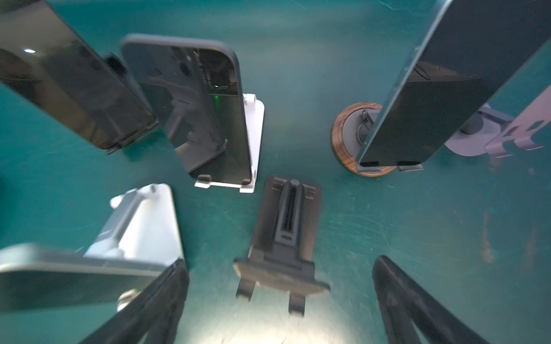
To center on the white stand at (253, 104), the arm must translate left.
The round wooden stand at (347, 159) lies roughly 18cm from the fingertips.
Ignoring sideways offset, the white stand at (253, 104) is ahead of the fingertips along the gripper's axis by 19cm.
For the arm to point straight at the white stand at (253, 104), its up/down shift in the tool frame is 3cm up.
